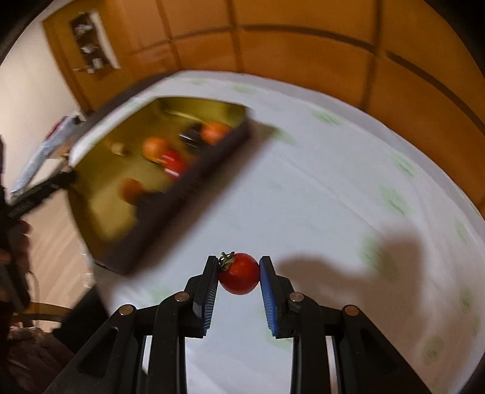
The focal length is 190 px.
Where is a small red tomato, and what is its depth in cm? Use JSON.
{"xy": [239, 274], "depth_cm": 11.3}
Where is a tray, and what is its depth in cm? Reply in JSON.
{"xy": [100, 194], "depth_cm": 27.0}
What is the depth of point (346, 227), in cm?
19.0
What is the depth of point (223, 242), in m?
0.20
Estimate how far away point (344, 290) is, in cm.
15.7
